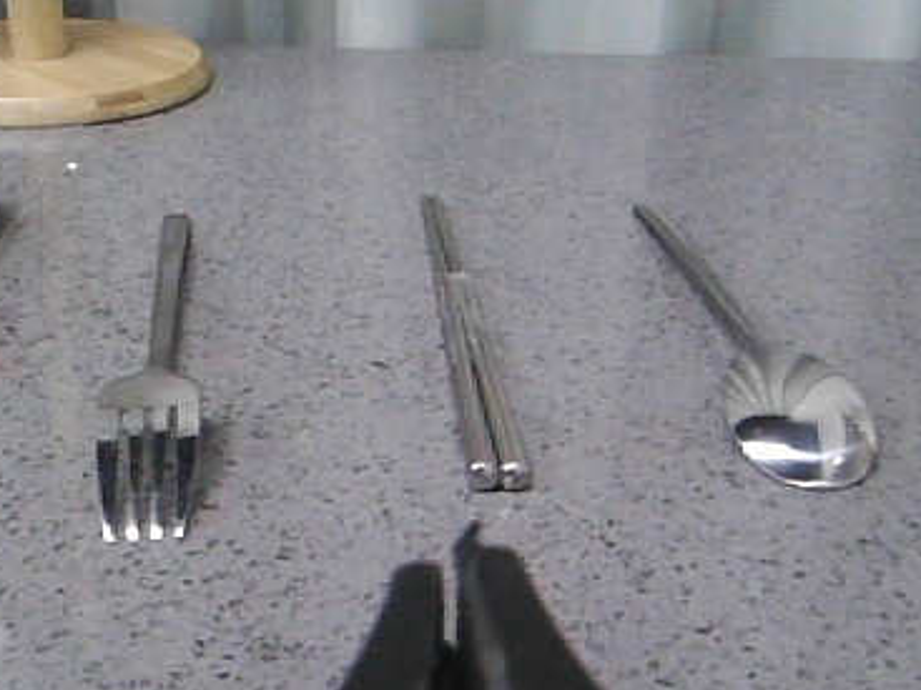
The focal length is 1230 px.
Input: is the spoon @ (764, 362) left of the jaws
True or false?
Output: False
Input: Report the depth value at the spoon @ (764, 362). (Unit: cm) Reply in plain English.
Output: The spoon @ (764, 362) sits about 33.8 centimeters away.
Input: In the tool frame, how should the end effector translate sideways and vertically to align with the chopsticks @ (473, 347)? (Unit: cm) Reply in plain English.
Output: It's 0.6 centimeters to the right and 6.2 centimeters down in the gripper's frame.
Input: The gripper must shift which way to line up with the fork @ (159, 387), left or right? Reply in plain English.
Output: Going by the photo, left.
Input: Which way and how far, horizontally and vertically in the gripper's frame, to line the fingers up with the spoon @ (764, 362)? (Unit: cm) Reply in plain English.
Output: The alignment correction needed for the spoon @ (764, 362) in the gripper frame is 8.5 centimeters to the right and 6.1 centimeters down.
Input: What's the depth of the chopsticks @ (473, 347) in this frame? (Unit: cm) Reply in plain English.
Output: Depth: 34.9 centimeters.
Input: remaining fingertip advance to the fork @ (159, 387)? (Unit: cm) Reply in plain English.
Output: 18.1 centimeters.
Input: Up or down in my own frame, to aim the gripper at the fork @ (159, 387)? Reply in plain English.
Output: For pointing at the fork @ (159, 387), the required vertical shift in the end effector's frame is down.
